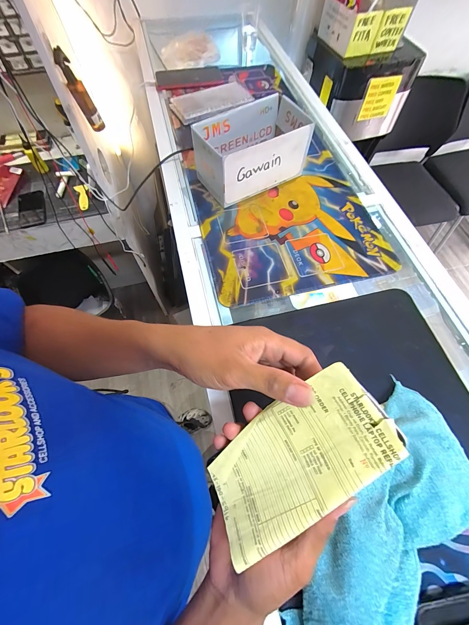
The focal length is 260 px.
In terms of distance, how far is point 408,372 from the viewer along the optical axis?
1.090 ft

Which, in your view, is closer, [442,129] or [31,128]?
[31,128]

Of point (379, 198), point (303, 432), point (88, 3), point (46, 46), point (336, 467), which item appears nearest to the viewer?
point (336, 467)

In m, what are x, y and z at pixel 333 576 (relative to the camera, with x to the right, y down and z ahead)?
(0.084, 0.224, 0.217)

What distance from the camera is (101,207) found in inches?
32.05

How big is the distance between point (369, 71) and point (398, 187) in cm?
87.7

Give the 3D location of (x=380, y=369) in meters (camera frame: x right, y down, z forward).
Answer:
(0.191, 0.074, 0.336)

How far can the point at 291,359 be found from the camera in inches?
9.23

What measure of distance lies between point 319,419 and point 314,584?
14.7 cm

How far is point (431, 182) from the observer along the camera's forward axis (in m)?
1.518

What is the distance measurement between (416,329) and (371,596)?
0.296m

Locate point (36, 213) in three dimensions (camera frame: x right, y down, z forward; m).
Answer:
(-0.875, -0.441, 1.136)

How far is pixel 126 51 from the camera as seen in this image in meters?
0.864

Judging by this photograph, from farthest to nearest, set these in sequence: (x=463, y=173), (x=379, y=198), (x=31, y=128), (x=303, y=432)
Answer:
(x=463, y=173), (x=31, y=128), (x=379, y=198), (x=303, y=432)

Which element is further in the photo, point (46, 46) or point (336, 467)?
point (46, 46)

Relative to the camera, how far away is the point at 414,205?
1.464 metres

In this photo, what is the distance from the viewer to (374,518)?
23.1 cm

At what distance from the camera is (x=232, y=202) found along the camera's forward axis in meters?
0.450

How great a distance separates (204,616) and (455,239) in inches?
95.43

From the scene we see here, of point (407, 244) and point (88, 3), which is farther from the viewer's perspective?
point (88, 3)

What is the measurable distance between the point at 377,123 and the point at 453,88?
0.771 metres

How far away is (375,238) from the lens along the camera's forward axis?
0.434m

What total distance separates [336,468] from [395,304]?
28.0 cm
